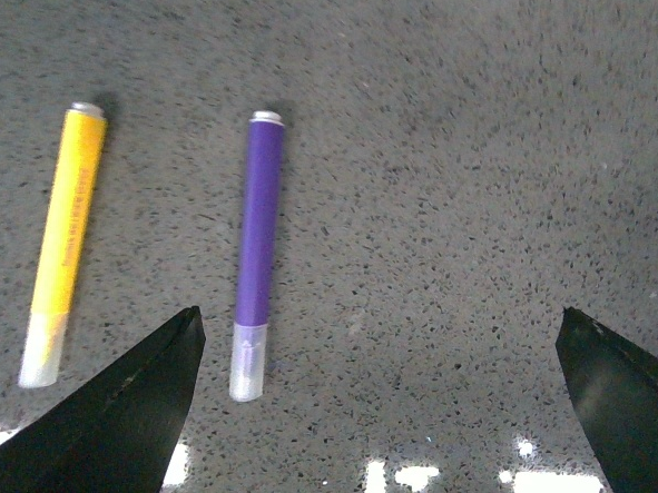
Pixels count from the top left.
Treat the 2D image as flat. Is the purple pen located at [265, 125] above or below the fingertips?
In the 2D image, the purple pen located at [265, 125] is above the fingertips.

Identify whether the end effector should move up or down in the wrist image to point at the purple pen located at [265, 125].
Needs to go up.

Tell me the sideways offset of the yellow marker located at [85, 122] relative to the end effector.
I'd say 12.2 cm to the left.

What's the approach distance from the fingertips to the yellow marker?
That'd be 12.1 cm.

